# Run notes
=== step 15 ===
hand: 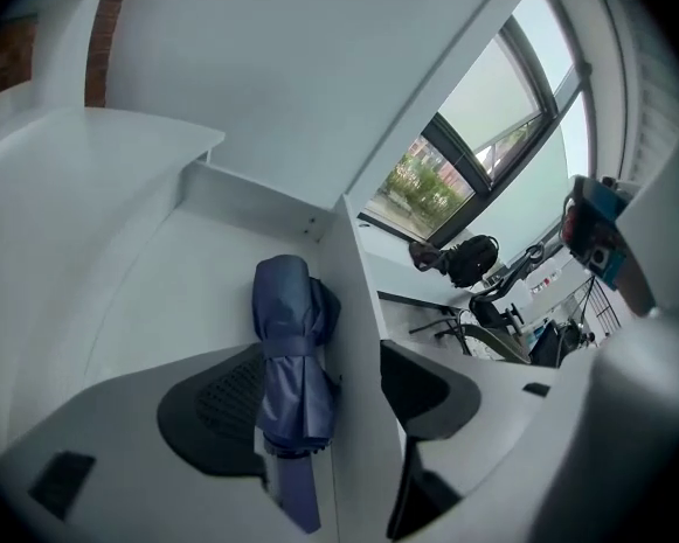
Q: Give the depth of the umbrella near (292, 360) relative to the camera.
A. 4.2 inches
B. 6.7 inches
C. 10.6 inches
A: B. 6.7 inches
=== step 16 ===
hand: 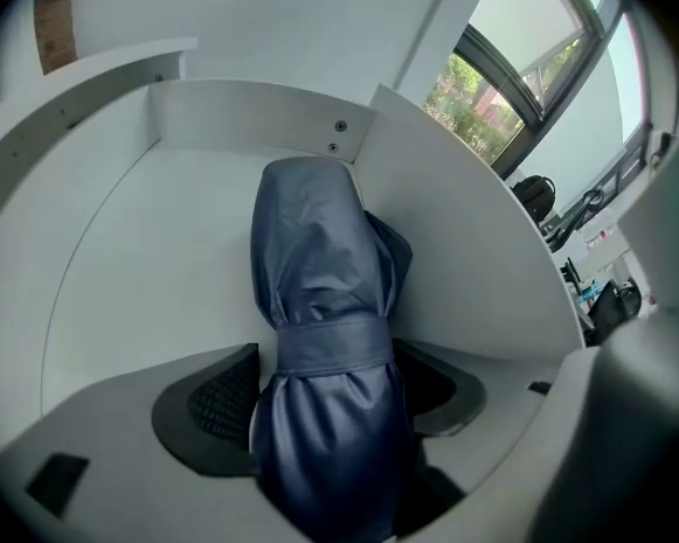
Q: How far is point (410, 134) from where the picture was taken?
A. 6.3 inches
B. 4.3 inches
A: B. 4.3 inches
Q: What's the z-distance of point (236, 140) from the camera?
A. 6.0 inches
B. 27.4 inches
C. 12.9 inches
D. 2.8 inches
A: A. 6.0 inches
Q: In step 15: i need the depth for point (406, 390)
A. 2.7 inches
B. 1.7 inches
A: A. 2.7 inches
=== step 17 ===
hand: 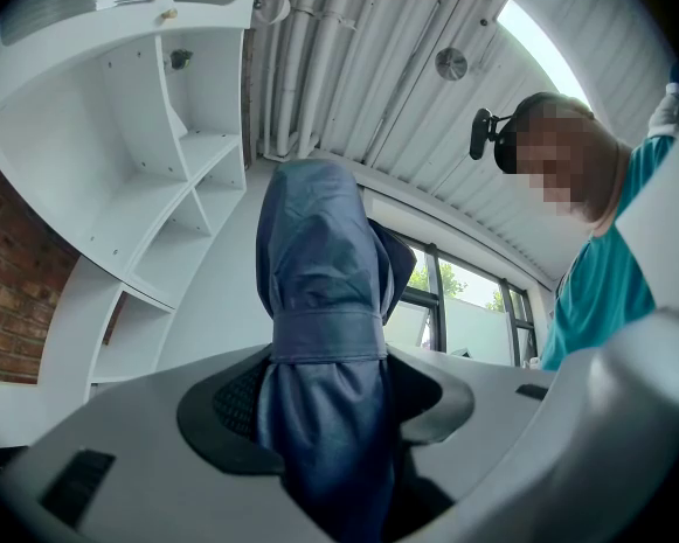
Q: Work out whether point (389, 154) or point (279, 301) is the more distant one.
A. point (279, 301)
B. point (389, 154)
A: B. point (389, 154)
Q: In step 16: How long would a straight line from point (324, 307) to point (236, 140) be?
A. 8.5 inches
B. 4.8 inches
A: A. 8.5 inches
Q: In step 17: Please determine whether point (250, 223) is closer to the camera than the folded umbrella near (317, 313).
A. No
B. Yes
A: A. No
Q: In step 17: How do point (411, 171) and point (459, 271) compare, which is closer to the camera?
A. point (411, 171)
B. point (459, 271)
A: A. point (411, 171)
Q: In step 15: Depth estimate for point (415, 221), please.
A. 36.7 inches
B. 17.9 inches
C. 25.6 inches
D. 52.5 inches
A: D. 52.5 inches
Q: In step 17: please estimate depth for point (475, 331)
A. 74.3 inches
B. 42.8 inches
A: A. 74.3 inches
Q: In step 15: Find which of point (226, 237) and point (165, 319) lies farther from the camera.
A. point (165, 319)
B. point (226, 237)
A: B. point (226, 237)
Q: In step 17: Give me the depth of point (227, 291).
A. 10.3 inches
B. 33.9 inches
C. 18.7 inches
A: B. 33.9 inches
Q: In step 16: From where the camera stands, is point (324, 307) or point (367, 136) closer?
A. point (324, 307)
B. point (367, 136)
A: A. point (324, 307)
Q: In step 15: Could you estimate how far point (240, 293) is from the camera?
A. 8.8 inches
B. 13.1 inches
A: A. 8.8 inches
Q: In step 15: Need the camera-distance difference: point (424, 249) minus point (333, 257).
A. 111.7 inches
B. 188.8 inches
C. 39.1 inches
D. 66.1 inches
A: C. 39.1 inches
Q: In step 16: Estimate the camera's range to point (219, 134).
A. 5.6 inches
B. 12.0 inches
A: A. 5.6 inches
